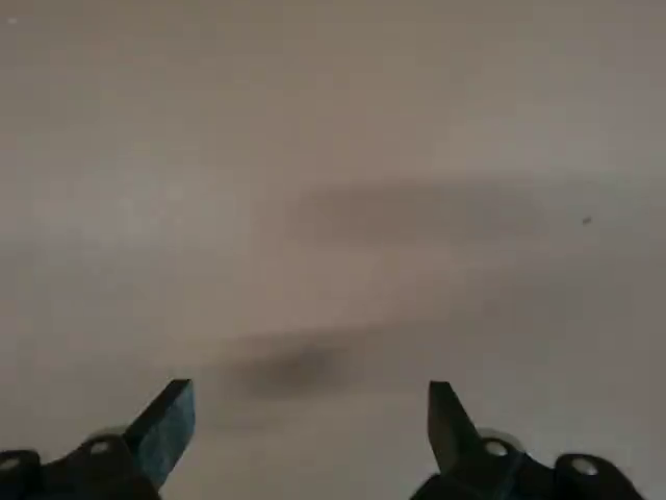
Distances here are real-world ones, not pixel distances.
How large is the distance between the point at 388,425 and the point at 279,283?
95 millimetres

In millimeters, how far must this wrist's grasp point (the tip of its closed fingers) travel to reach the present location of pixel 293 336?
52

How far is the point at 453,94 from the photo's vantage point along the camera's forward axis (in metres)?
0.197

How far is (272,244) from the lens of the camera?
20.1 cm

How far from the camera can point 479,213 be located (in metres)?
0.203

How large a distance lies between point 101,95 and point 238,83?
0.065m

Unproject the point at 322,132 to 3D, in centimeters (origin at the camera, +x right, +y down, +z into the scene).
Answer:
(-0.6, -6.0, 19.6)

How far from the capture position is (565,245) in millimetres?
207

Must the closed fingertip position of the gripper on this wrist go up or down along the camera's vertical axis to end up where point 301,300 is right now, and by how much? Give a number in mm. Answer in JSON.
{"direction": "up", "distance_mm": 28}

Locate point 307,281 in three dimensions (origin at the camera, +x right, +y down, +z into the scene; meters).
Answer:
(-0.014, 0.013, 0.203)

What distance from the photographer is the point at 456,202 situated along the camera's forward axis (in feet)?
0.664

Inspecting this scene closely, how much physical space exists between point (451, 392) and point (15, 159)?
22.0 cm

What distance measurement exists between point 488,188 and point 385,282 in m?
0.070

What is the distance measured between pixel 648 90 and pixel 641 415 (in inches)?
6.73

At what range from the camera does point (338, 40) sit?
19.2 centimetres

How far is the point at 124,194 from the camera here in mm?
195

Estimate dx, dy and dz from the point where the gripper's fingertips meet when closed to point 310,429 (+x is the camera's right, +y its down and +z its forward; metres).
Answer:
(-0.004, 0.041, 0.056)

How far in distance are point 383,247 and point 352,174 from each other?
0.129 feet

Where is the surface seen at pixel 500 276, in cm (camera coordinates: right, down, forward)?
(8.5, 1.1, 20.7)

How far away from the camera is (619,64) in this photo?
198 mm

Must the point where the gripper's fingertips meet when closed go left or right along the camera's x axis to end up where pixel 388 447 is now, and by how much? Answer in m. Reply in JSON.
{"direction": "right", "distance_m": 0.037}

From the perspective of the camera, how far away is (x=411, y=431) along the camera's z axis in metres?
0.214
